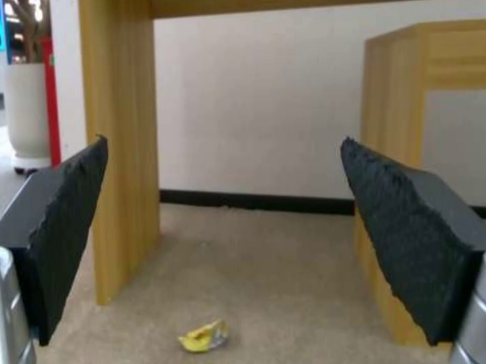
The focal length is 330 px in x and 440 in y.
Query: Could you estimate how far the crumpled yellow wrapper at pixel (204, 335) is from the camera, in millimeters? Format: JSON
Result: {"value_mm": 739}
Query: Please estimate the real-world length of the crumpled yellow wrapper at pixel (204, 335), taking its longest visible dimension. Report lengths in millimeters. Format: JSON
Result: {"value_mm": 110}
